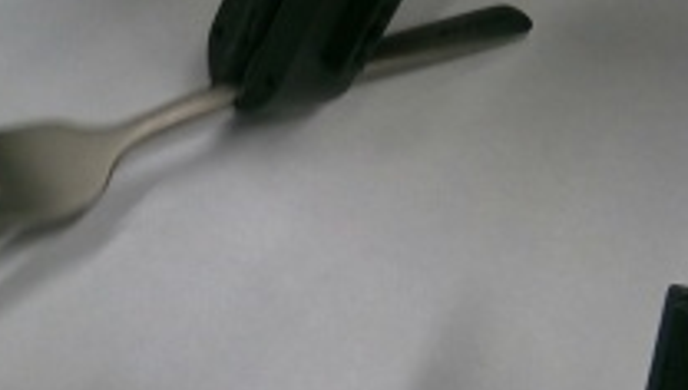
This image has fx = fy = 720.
Question: what is distance of the fork at column 24, row 163 to the camera
Give it in inches.
Answer: 5.2 inches

Question: How far does the camera sit from point column 14, row 381? Give it in inches.
Answer: 4.4 inches

Question: Given 5 inches, is point column 534, row 114 nearer the camera than that?
Answer: No

Question: How far into the scene is point column 279, row 378, counting from the camera? Give it in inches.
Answer: 5.0 inches

